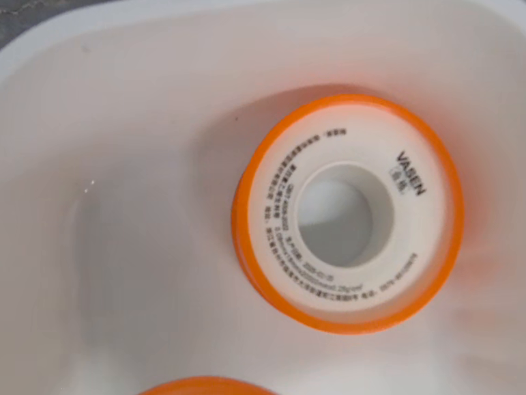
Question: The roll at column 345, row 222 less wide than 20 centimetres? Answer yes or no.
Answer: yes

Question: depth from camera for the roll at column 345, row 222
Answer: 159 millimetres

